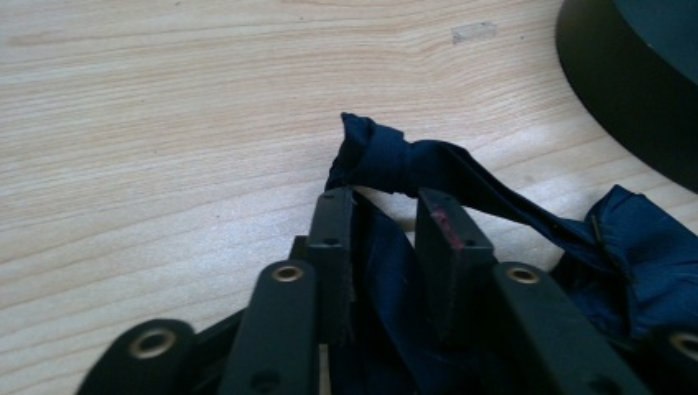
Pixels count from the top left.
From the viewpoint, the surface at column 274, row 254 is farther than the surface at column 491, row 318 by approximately 4.2 centimetres.
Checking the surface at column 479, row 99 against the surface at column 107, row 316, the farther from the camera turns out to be the surface at column 479, row 99.
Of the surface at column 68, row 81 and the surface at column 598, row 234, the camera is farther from the surface at column 68, row 81.
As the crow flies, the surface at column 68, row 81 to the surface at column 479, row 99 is 16.3 centimetres.
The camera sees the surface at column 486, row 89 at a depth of 14.2 centimetres.
